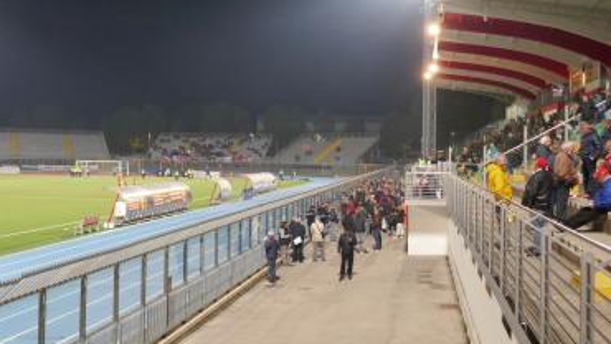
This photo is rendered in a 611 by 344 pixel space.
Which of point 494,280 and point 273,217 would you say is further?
point 273,217

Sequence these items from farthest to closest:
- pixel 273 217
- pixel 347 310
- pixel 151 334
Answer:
pixel 273 217
pixel 347 310
pixel 151 334

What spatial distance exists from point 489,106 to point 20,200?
49.7 meters

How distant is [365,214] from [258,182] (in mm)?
28747

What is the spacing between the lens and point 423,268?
24.7 metres

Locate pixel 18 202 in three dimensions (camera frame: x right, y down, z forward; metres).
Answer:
(-18.70, 1.94, 47.55)

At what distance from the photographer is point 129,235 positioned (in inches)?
1268

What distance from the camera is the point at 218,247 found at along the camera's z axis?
65.1 feet

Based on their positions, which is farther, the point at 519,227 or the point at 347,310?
the point at 347,310

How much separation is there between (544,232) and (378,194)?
33.6m

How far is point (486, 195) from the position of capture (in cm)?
939

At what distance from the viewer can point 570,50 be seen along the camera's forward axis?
36131 millimetres

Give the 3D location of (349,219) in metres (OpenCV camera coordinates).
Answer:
(1.48, 1.57, 23.46)

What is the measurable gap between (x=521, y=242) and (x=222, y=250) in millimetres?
15375

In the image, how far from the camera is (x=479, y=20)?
112 feet

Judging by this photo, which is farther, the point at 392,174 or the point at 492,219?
the point at 392,174

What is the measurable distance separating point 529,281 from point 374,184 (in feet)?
130

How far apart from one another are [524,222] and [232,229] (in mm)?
15866

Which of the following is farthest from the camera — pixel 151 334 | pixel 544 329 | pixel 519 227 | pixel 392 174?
pixel 392 174

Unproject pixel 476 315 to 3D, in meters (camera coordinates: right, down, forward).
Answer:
(2.70, 2.26, 10.99)

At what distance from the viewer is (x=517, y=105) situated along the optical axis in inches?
2276

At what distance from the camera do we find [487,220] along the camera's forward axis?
8946 millimetres

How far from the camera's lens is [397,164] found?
73.8 m
